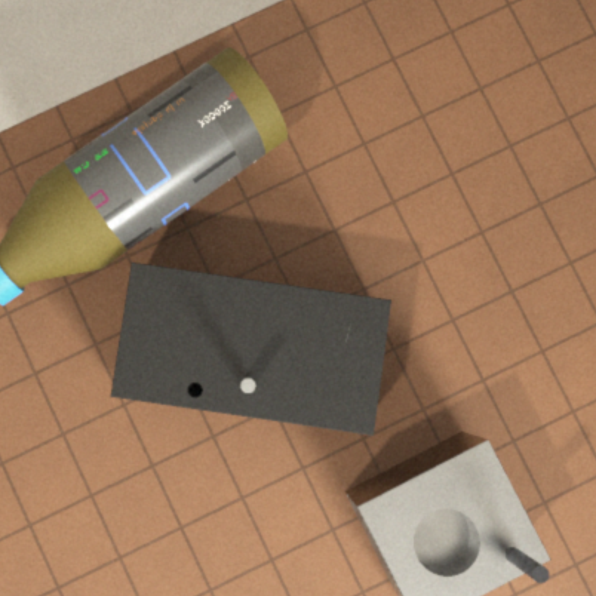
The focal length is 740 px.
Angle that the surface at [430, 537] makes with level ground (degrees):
0
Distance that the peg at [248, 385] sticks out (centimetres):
2.9
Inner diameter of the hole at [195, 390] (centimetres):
0.8
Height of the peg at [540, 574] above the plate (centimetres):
3.4
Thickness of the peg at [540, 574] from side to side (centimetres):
0.8
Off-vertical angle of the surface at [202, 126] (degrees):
79
